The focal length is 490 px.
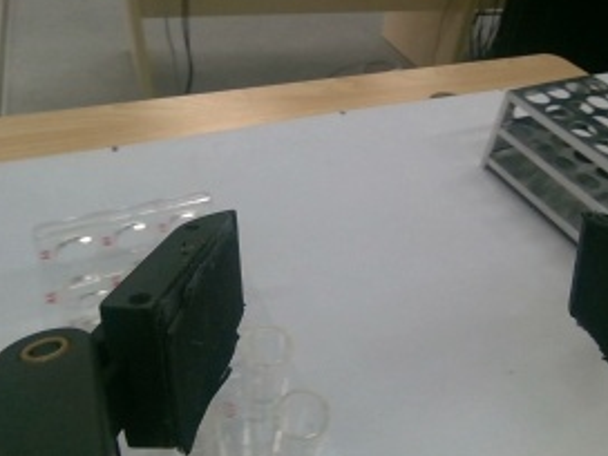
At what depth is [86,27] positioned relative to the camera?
2.158 m

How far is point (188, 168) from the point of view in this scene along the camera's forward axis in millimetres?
383

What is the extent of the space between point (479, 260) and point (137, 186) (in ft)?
0.816

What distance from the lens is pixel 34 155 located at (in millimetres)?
417

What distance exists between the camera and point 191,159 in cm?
39.1

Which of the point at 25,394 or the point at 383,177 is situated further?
the point at 383,177

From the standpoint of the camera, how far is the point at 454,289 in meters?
0.308

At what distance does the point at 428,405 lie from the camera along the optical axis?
0.248 meters

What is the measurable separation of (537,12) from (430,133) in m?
1.176

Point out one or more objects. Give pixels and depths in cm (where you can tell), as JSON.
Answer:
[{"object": "metal rack", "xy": [602, 135], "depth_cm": 32.3}, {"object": "clear rack", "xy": [110, 235]}]

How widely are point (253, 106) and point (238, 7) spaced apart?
1.118 m

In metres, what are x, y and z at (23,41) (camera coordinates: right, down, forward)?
(-1.090, -0.731, 2.032)

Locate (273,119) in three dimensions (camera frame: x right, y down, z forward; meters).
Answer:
(-0.028, -0.105, 0.478)

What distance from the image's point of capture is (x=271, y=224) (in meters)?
0.343

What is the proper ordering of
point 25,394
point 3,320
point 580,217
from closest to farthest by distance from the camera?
point 25,394
point 3,320
point 580,217

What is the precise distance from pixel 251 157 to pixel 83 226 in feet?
0.607

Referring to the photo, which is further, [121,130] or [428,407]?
[121,130]

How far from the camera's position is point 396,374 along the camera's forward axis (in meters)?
0.261
